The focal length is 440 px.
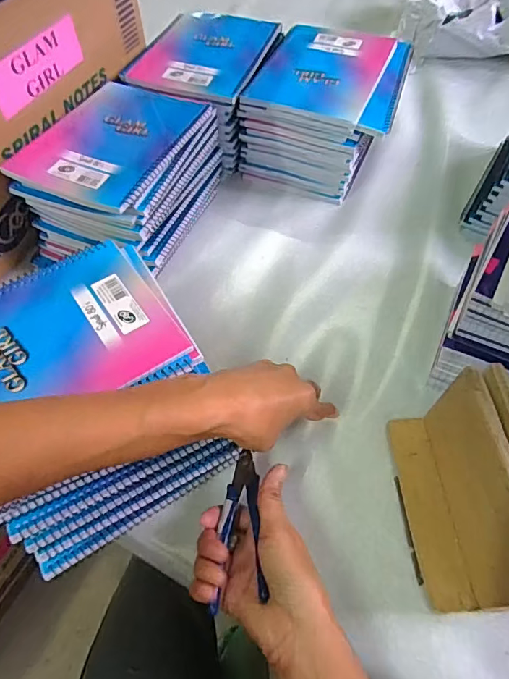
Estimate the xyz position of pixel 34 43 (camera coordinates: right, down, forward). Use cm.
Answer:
(-23.4, -31.5, 46.7)

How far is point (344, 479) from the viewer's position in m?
0.400

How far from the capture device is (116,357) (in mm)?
340

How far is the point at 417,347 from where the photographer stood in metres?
0.479

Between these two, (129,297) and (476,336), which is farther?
(476,336)

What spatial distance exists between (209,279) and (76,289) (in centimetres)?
19.6

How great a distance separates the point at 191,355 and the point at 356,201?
382 mm

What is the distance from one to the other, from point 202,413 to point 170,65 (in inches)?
20.03

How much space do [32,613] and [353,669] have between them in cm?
107.8

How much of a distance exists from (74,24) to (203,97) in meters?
0.161

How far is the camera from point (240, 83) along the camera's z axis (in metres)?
0.554

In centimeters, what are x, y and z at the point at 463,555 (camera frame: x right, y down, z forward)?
(16.9, 17.4, 35.4)

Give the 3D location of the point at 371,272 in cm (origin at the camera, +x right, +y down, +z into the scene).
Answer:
(14.2, -8.1, 52.9)

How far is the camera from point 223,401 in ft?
0.973

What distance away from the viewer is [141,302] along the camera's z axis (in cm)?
36.7

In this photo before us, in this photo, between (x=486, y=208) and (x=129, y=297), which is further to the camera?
(x=486, y=208)

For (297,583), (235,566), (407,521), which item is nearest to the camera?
(297,583)

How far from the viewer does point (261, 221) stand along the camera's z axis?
60.0 centimetres

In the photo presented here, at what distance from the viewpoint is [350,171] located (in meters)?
0.566

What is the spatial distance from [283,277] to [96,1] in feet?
1.298

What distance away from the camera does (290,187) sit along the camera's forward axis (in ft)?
2.042

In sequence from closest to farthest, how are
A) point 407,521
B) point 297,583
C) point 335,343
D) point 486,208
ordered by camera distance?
point 297,583, point 407,521, point 335,343, point 486,208

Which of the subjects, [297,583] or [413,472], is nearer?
[297,583]
